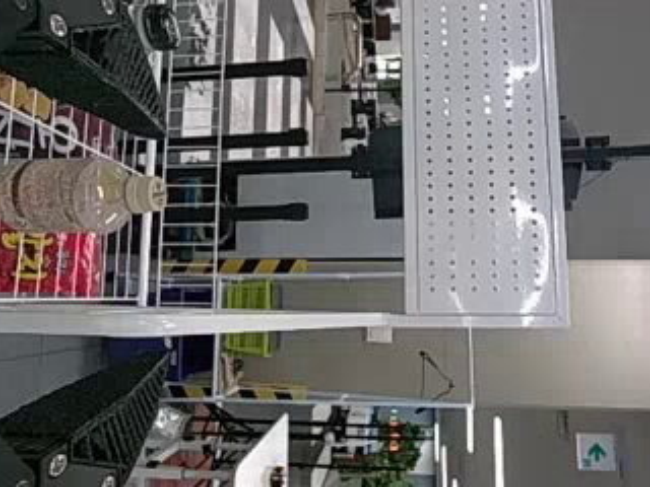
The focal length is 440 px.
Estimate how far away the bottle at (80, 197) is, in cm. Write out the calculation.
Real size ≈ 5.8 cm
Endpoints: (80, 159), (80, 230)
Size in the image = 230 - 159 = 71 px
Depth = focal length · real size / size in the image = 440 · 5.8 / 71 = 35.9 cm
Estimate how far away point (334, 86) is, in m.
7.640
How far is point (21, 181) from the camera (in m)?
0.357
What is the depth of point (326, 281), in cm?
223.8
